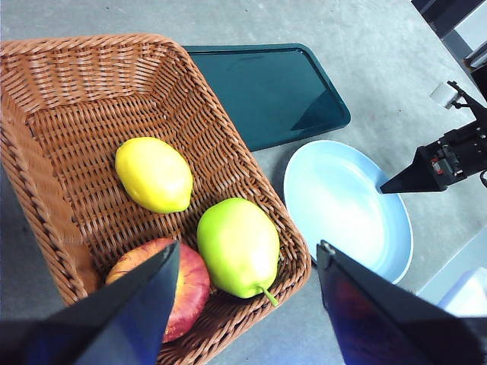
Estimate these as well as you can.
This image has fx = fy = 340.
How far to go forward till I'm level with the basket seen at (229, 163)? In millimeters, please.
223 mm.
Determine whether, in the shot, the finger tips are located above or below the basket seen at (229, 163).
In the shot, the finger tips are below the basket seen at (229, 163).
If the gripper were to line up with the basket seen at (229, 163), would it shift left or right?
Going by the photo, left.
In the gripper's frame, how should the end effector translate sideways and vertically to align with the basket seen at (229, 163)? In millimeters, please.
Go 20 mm left and 33 mm down.
